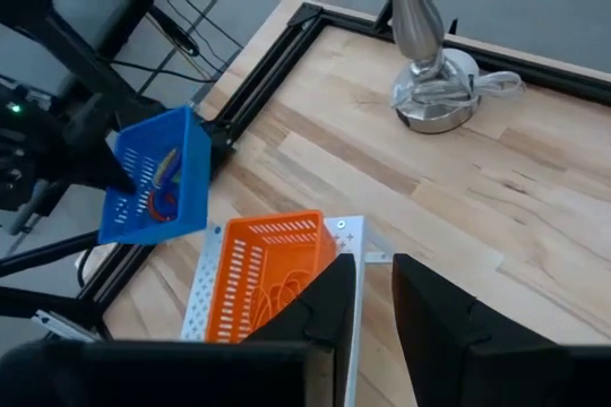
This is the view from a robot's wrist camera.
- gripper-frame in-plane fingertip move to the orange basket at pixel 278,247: left by 3.0 inches, down by 5.2 inches
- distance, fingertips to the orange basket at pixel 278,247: 12.2 inches
